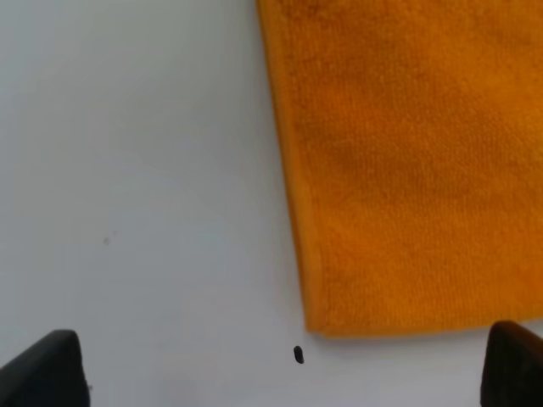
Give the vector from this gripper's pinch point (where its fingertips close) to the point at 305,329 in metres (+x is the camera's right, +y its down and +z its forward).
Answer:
(0.008, 0.012, 0.059)

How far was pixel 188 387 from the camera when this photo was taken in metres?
0.18

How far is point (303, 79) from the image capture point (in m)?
0.15

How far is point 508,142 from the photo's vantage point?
0.504 feet

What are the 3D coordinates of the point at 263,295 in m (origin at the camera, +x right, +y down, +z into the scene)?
(-0.002, 0.031, 0.177)

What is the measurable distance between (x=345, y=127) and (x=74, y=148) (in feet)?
0.29

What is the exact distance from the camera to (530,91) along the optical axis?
0.506 feet

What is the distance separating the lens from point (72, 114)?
0.17m

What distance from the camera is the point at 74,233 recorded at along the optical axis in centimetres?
17.3

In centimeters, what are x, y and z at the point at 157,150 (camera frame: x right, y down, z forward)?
(-3.7, -1.9, 16.8)

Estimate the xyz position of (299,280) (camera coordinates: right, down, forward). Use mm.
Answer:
(10, 25, 174)

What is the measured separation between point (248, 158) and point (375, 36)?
5.4 centimetres

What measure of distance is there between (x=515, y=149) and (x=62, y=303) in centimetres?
15.5

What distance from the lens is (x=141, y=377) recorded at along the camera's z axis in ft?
0.59

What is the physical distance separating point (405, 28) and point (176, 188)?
0.09m

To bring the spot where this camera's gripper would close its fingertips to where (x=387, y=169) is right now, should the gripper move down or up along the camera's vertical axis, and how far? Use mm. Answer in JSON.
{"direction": "up", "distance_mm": 42}

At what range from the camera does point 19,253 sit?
174mm

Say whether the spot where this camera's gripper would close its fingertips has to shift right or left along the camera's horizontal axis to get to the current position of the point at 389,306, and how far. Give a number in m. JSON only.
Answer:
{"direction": "right", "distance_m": 0.033}

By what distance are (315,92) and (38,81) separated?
87 mm

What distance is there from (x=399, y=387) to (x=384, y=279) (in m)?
0.04

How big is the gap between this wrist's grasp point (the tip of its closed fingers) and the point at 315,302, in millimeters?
45

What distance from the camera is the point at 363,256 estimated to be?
0.529 ft
